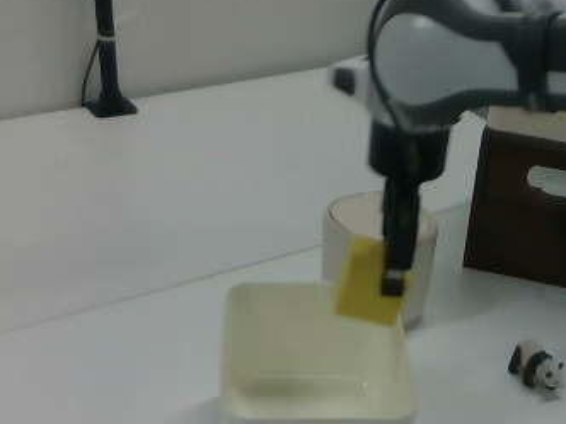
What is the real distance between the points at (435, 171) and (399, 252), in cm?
8.6
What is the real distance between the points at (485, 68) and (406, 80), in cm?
6.4
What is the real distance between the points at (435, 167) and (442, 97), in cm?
19.1
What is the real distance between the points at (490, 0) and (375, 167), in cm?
22.6
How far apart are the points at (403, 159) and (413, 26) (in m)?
0.200
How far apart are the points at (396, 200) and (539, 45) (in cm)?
28.3
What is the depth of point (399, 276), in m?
1.000
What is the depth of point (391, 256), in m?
0.964
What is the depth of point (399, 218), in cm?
93.7
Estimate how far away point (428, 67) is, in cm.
74.9
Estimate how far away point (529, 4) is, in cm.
79.5
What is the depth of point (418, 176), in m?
0.946
